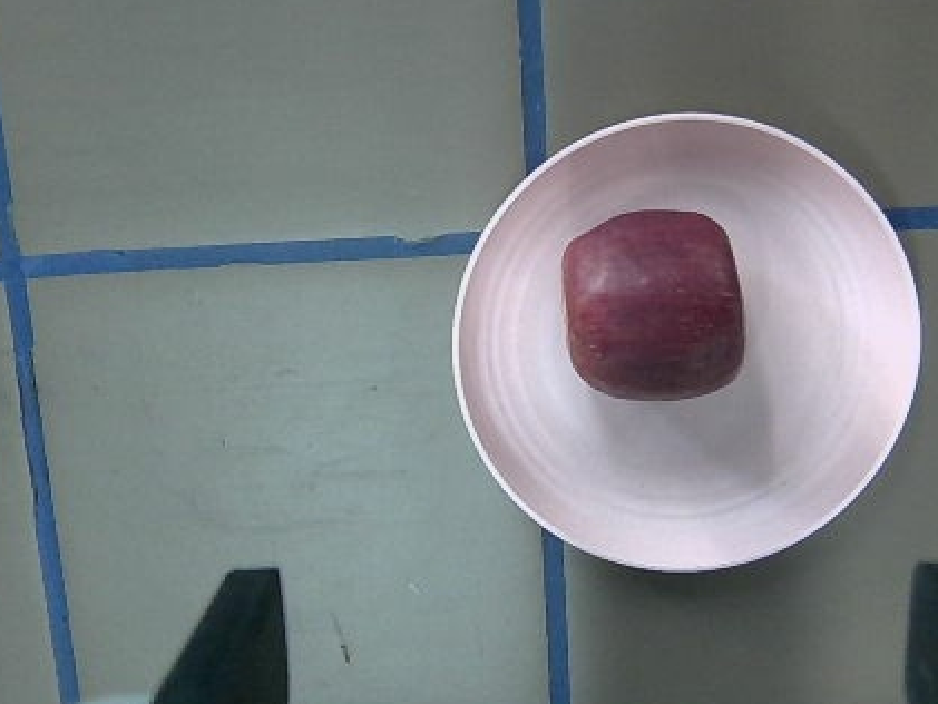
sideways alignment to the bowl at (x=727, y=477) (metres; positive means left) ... -0.075
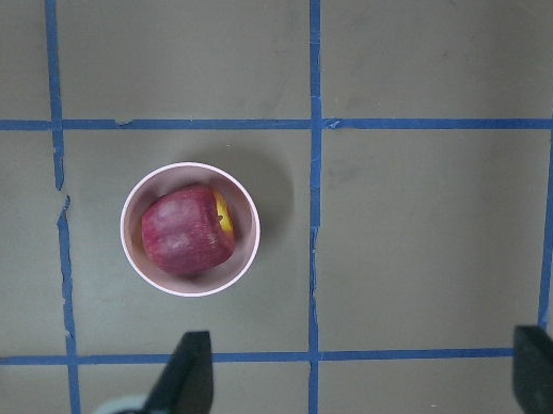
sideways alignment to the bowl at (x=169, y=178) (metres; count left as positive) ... 0.157
